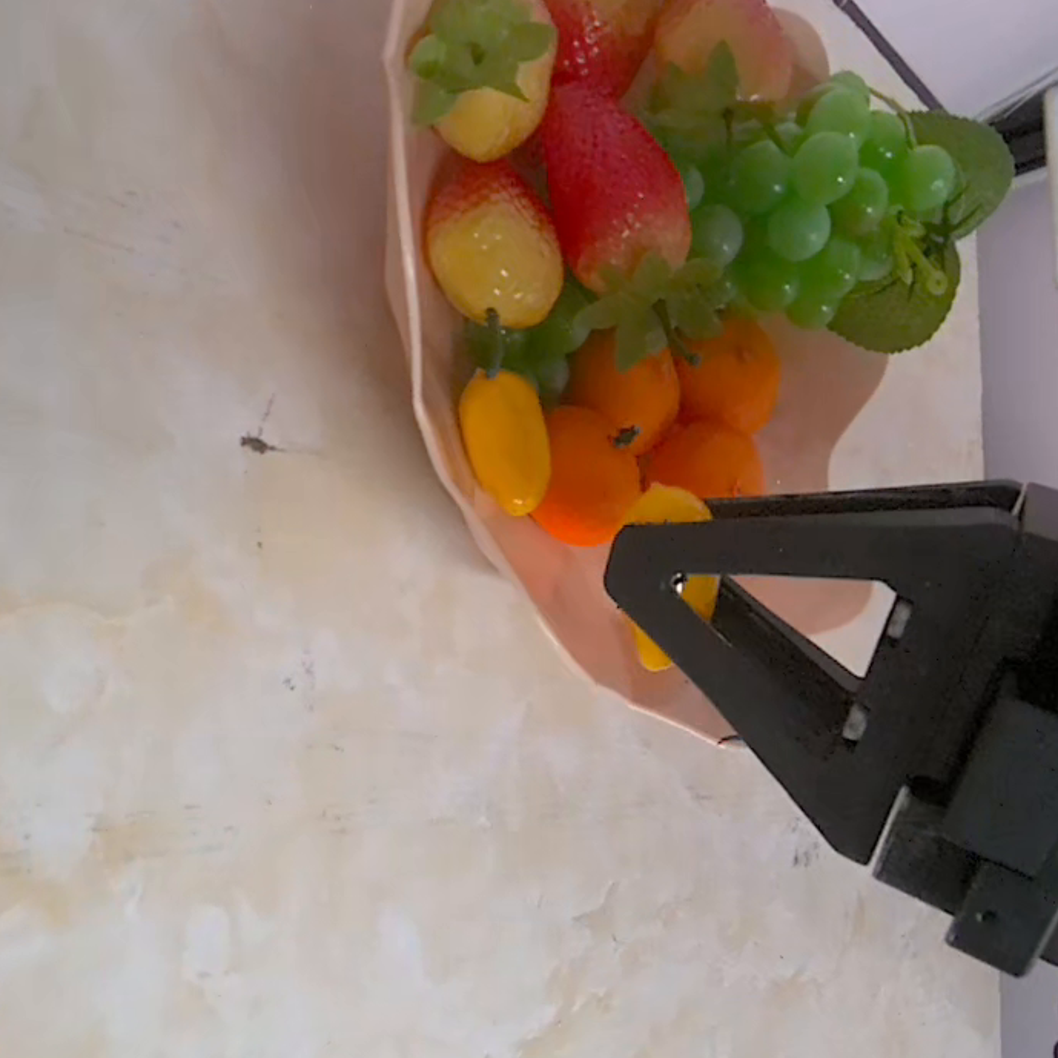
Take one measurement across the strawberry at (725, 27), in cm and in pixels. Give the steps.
True span ≈ 3.9 cm
Opposite edges: (663, 1), (793, 56)
Span in pixels = √((793 - 663)² + (56 - 1)²) = 141 px
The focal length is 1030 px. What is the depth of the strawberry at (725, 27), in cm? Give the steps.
Depth = focal length × true span / span in pixels = 1030 × 3.9 / 141 = 28.5 cm
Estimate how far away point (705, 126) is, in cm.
29.1
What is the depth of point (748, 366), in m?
0.353
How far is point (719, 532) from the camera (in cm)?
21.4
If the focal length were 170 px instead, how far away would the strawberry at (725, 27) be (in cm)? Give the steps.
Depth = focal length × true span / span in pixels = 170 × 3.9 / 141 = 4.7 cm
